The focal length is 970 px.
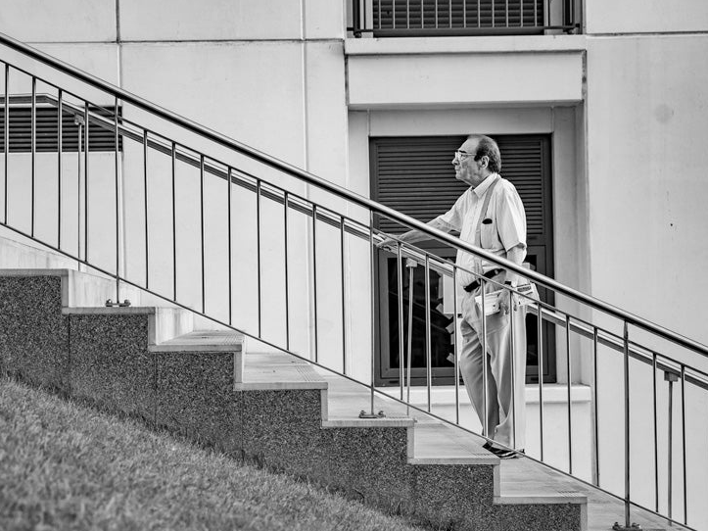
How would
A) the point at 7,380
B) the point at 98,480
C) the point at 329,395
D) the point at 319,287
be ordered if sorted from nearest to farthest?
1. the point at 98,480
2. the point at 7,380
3. the point at 329,395
4. the point at 319,287

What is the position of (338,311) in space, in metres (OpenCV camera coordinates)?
(-0.13, 0.38, 8.20)

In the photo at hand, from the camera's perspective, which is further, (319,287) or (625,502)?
(319,287)

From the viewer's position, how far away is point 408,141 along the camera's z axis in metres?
8.69

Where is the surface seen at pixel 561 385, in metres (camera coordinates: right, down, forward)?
(1.81, 1.05, 8.59)

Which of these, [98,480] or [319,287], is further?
[319,287]

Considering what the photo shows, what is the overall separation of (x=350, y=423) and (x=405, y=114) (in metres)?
3.99

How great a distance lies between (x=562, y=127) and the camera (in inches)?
345

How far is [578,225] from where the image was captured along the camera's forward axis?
8745 millimetres

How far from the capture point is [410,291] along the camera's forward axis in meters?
5.55

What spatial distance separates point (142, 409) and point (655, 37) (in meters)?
5.65

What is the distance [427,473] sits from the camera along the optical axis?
17.7 ft

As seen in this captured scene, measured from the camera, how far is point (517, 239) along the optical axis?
580cm

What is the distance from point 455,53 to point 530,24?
0.93 metres

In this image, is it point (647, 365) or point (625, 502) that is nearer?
point (625, 502)

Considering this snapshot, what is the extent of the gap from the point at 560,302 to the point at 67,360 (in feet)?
15.5

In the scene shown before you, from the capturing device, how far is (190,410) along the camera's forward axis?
535 cm

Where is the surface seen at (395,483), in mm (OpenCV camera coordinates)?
(226, 1202, 5365)

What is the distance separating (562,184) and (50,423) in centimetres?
548

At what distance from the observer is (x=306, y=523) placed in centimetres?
445

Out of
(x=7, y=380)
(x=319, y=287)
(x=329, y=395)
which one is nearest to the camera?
(x=7, y=380)

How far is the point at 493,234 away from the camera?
5.98 m

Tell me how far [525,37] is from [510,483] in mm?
4159
